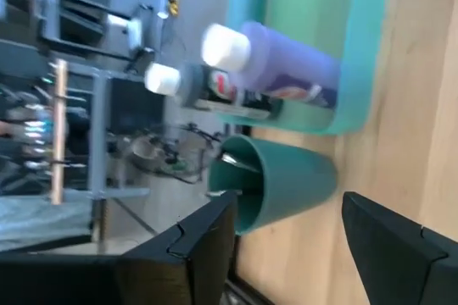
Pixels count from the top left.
if the fingers only open to 5 cm, is the white cap at 226,47 too wide for them? Reply YES or NO. Answer: NO.
From the white cap at 226,47, in which camera directions and by how much does the purple bottle at 276,67 lie? Left/right, up/down, forward/back please. Answer: Right by 3.5 cm, down by 0.9 cm, forward by 1.6 cm.
